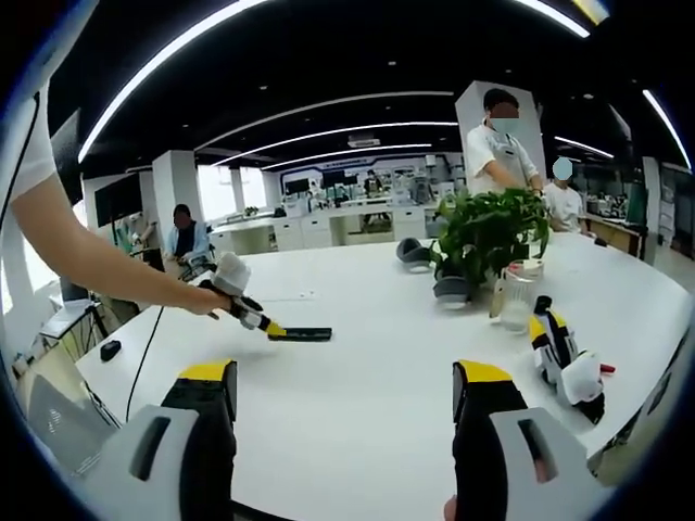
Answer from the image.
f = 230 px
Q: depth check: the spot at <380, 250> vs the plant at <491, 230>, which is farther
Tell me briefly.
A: The spot at <380, 250> is more distant.
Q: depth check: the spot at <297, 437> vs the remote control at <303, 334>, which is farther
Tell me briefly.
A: The remote control at <303, 334> is more distant.
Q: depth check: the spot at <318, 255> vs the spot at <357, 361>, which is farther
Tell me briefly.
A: The spot at <318, 255> is more distant.
